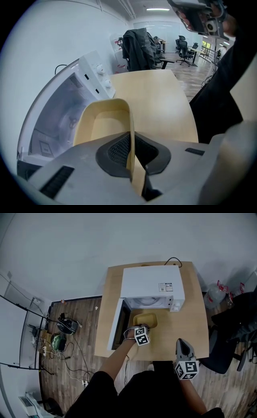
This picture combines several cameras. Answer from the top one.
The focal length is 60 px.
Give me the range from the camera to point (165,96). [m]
about 0.259 m
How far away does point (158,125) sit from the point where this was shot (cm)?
about 19.2 cm
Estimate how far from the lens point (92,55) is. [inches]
about 6.4 in
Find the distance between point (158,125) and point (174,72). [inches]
about 90.7 in
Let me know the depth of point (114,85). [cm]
about 41.8 cm
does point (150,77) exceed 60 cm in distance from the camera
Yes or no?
no
